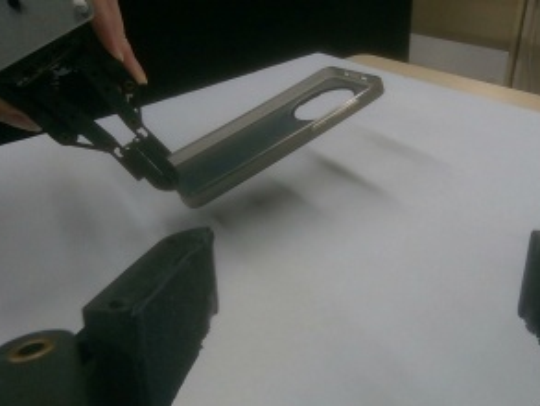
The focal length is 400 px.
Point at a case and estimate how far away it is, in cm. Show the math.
Location: (264, 139)
Edge pixels: (172, 187), (372, 75)
Size in the image = sqrt((372 - 172)^2 + (187 - 75)^2) = 229 px
True size: about 16.9 cm
Depth = focal length * true size / size in the image = 400 * 16.9 / 229 = 29.5 cm
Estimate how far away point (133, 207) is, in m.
0.334
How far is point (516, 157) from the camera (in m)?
0.350
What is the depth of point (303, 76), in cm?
57.0
